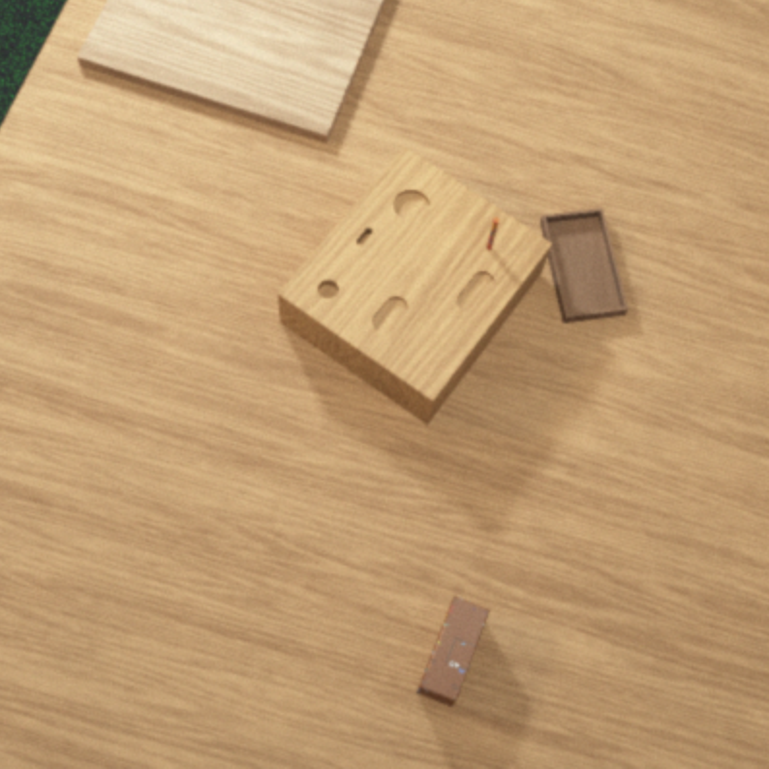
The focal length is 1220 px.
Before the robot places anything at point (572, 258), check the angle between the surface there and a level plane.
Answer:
0 degrees.
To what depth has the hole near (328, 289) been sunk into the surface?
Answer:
9 millimeters.
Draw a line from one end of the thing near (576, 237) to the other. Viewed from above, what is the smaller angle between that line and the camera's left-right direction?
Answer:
81 degrees.
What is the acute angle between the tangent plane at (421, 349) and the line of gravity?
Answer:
90 degrees.
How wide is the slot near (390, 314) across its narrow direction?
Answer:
16 millimeters.
